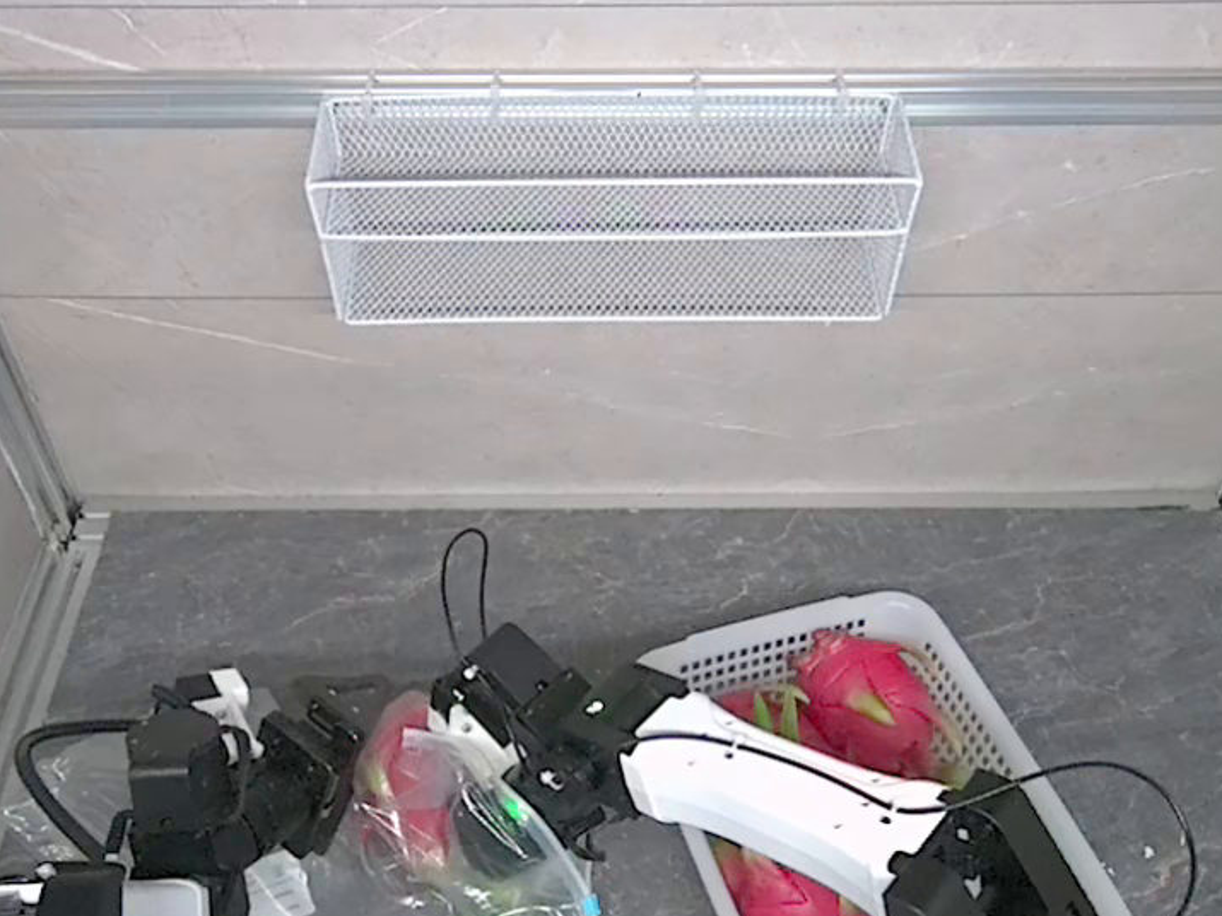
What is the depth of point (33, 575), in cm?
124.9
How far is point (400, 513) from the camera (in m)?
1.233
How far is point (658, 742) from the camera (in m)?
0.676
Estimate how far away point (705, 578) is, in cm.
117.6
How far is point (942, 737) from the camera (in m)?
0.935
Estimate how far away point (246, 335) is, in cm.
111.9
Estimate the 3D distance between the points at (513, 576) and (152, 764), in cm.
49.8
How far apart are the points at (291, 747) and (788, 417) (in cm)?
59.2
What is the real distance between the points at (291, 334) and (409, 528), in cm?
21.9
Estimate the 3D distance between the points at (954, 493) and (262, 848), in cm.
78.4
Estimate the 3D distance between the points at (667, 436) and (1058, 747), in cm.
45.8
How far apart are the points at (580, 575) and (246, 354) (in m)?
0.365
